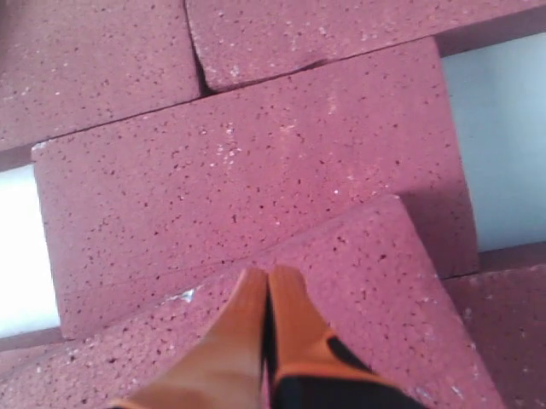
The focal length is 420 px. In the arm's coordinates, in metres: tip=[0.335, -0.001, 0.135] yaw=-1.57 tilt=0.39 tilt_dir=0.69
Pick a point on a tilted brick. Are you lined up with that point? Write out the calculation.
Tilted brick: at (359, 290)
Going straight down, the gripper lands at: (299, 258)
Gap right in the picture ~ 0.024 m
Gap up in the picture ~ -0.010 m
Picture right, in the arm's axes = (cos(yaw), sin(yaw)) = (cos(-1.57), sin(-1.57)) = (0.001, -1.000)
Picture up, in the arm's axes = (-sin(yaw), cos(yaw)) = (1.000, 0.001)
Move = gap right * picture right + gap up * picture up = 0.024 * (0.001, -1.000) + (-0.010) * (1.000, 0.001) = (-0.010, -0.024) m
New position = tip + move = (0.335, -0.001) + (-0.010, -0.024) = (0.325, -0.025) m
Distance to move = sqrt((-0.010)**2 + (-0.024)**2) = 0.026 m
Lined up (within 0.02 m)? 0.026 >= 0.02, so no
